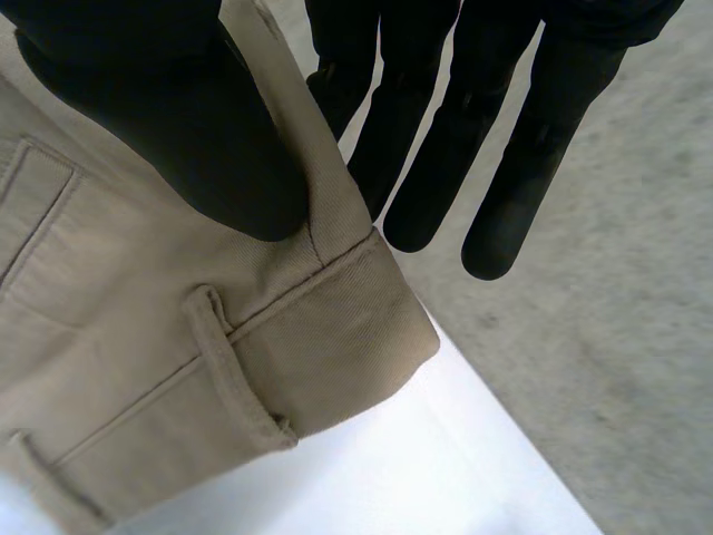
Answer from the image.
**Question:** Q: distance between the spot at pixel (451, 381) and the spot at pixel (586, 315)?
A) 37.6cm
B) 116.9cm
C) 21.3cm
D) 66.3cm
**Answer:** C

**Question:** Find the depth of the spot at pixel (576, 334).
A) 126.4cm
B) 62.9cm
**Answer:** B

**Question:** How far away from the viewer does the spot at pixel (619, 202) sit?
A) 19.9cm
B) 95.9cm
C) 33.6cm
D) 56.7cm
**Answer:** D

